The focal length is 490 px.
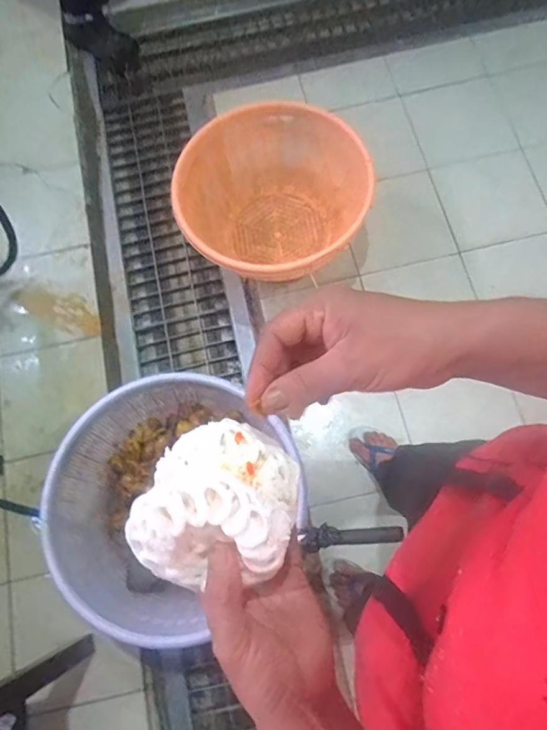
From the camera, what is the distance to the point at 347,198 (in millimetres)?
1440

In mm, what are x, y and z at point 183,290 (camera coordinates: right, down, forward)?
(-279, -233, 1532)

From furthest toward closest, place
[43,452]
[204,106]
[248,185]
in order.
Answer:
[204,106]
[248,185]
[43,452]

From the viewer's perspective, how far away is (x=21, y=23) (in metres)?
1.783

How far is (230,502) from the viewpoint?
30.0cm

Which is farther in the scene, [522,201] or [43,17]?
[43,17]

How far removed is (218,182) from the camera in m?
1.457

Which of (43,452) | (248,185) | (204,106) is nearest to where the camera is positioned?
(43,452)

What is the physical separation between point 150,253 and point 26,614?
1.057 m

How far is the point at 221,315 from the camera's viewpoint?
1.493 m

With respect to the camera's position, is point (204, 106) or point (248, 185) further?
point (204, 106)

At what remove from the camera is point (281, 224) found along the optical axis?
58.86 inches

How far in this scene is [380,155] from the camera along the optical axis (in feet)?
5.155

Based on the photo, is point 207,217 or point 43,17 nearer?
point 207,217

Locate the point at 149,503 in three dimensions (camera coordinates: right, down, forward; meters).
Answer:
(-0.078, 0.087, 0.312)

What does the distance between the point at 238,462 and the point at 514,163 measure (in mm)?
1525

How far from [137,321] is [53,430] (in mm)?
392

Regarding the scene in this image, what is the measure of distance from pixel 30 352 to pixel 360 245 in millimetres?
1008

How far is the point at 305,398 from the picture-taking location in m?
0.305

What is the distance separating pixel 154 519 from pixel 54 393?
4.022 ft

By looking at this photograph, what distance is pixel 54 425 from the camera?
137.2cm

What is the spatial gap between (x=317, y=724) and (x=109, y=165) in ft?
5.566

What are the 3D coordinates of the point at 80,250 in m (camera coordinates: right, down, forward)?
(-0.592, -0.350, 1.513)
